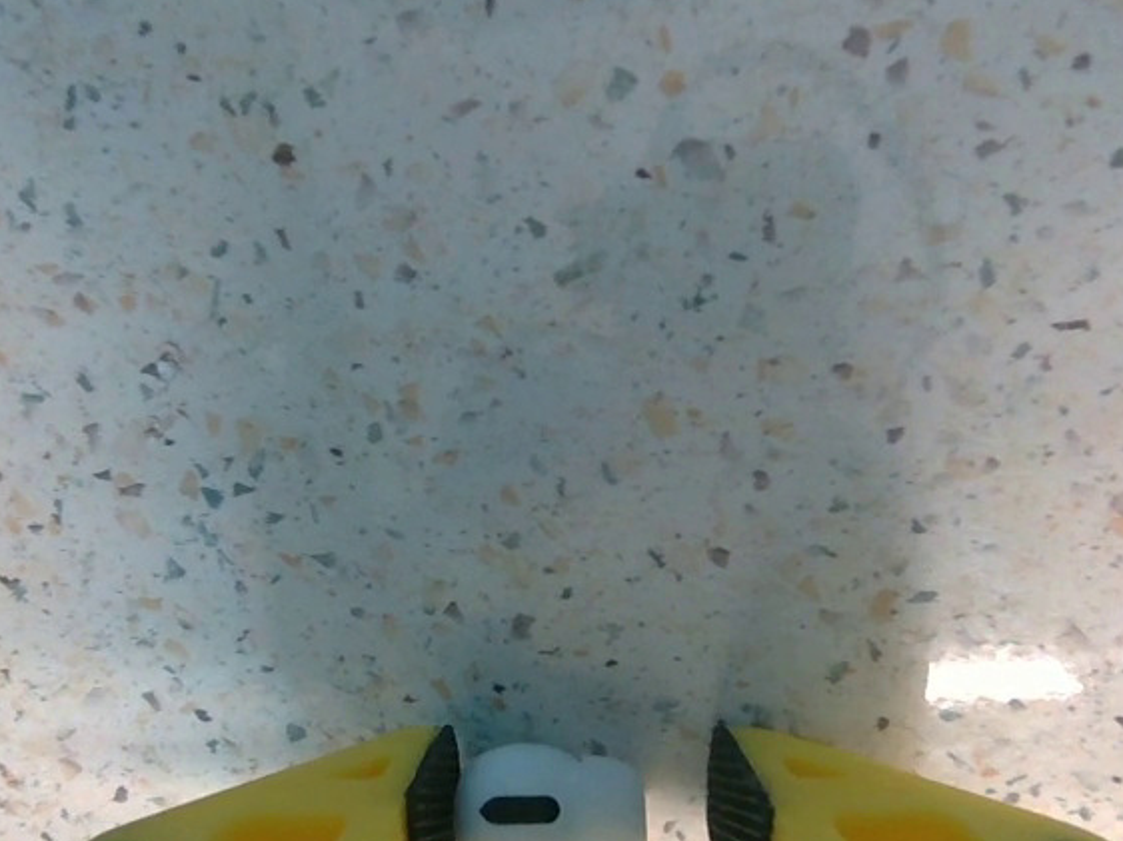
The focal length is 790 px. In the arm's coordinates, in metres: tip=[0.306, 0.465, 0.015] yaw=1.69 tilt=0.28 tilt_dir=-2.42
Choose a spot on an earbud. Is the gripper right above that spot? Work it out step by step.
Earbud: pixel (544, 814)
Where the gripper would land: (583, 767)
Error right in the image ≈ -0.003 m
Error up in the image ≈ 0.000 m
Image right, in the arm's axes = (cos(yaw), sin(yaw)) = (cos(1.69), sin(1.69)) = (-0.119, 0.993)
Image up, in the arm's axes = (-sin(yaw), cos(yaw)) = (-0.993, -0.119)
Move = error right * image right + error up * image up = -0.003 * (-0.119, 0.993) + 0.000 * (-0.993, -0.119) = (0.000, -0.003) m
New position = tip + move = (0.306, 0.465) + (0.000, -0.003) = (0.306, 0.462) m
Distance to move = sqrt(0.000^2 + (-0.003)^2) = 0.003 m
Lined up (within 0.02 m)? 0.003 < 0.02, so yes
